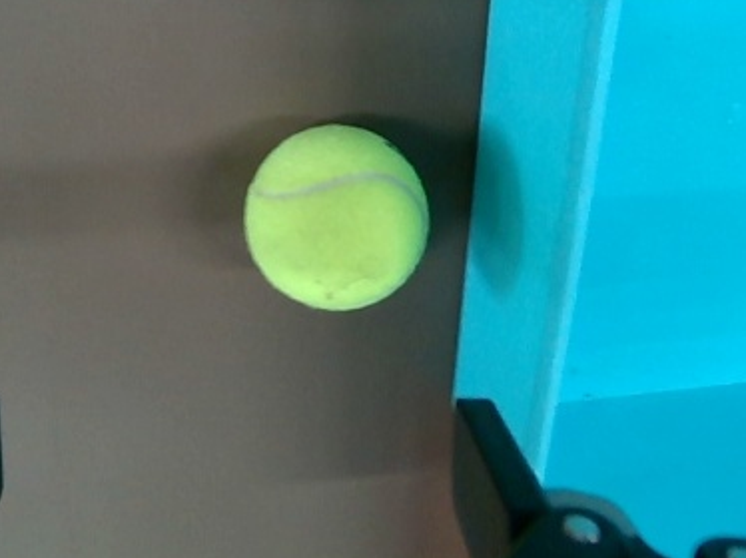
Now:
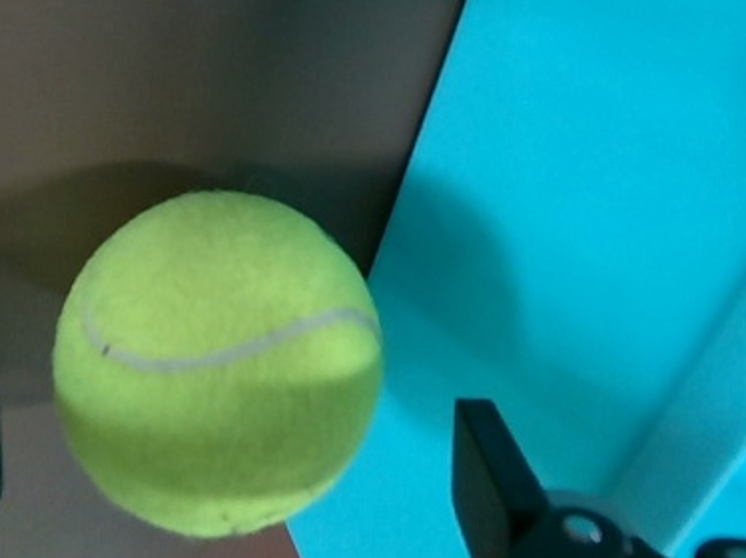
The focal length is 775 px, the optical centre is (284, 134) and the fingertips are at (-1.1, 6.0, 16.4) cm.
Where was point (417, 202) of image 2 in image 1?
[483, 149]
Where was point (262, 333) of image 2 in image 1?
[329, 179]
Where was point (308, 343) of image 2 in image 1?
[354, 186]
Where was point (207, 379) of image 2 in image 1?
[300, 201]
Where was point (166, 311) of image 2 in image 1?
[283, 170]
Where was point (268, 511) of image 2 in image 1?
[342, 279]
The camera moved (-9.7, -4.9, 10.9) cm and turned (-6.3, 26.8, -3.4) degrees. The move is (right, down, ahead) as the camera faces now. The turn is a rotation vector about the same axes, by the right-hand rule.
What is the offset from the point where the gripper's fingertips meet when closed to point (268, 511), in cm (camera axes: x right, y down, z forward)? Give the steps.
In image 1: (342, 279)
Lens distortion: small
Corrected for the turn = (342, 279) rotated by (6.3, -26.8, 3.4) degrees = (-43, 191)
Disparity in y = 191 - 511 = -320 px
Pixels from centre = 191 - 134 = 57 px
Depth = (focal length * move down - pixels from centre * move ahead) / disparity = (775 * (-4.9) - 57 * 10.9) / (-320) = (-3797.5 - 621.3) / (-320) = -4418.8 / (-320) = 13.8 cm
Right of the camera = (x - centre x) * depth / focal length = (268 - 284) * 13.8 / 775 = -0.3 cm
Down from the camera = (y - centre y) * depth / focal length = (511 - 134) * 13.8 / 775 = 6.7 cm
Offset = (right, down, depth) - fingertips = (-0.3, 6.7, 13.8) - (-1.1, 6.0, 16.4) = (0.8, 0.7, -2.6) cm
Would closing now pinch that exact spot? maybe
